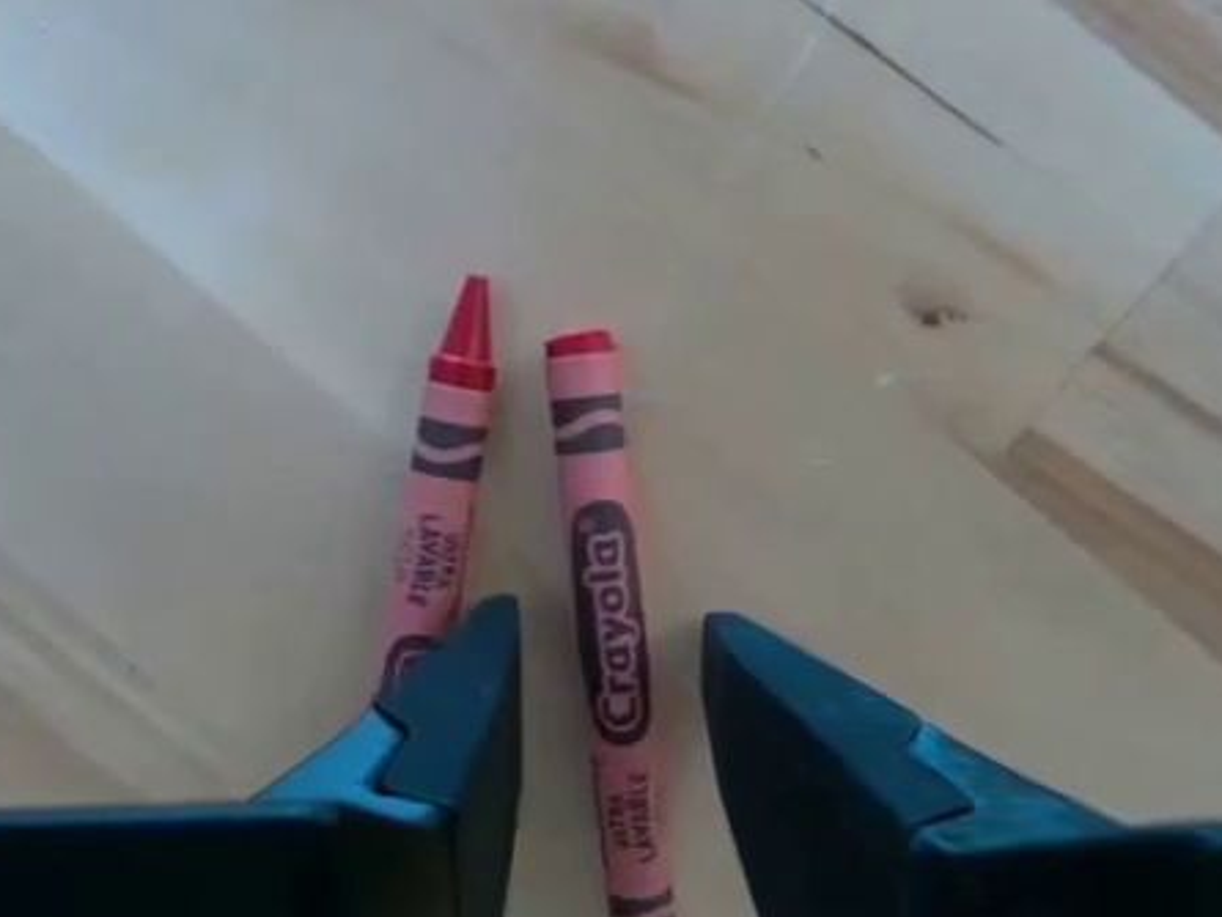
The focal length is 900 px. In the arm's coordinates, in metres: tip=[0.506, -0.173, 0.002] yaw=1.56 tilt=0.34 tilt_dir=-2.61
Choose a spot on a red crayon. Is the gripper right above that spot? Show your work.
Red crayon: at (580, 352)
Where the gripper would land: (638, 640)
Gap right in the picture ≈ -0.006 m
Gap up in the picture ≈ 0.035 m
Picture right, in the arm's axes = (cos(yaw), sin(yaw)) = (cos(1.56), sin(1.56)) = (0.011, 1.000)
Picture up, in the arm's axes = (-sin(yaw), cos(yaw)) = (-1.000, 0.011)
Move = gap right × picture right + gap up × picture up = -0.006 × (0.011, 1.000) + 0.035 × (-1.000, 0.011) = (-0.035, -0.006) m
Target = tip + move = (0.506, -0.173) + (-0.035, -0.006) = (0.471, -0.179) m
Length of the move = √((-0.035)² + (-0.006)²) = 0.036 m
Lined up (within 0.02 m)? 0.036 ≥ 0.02, so no
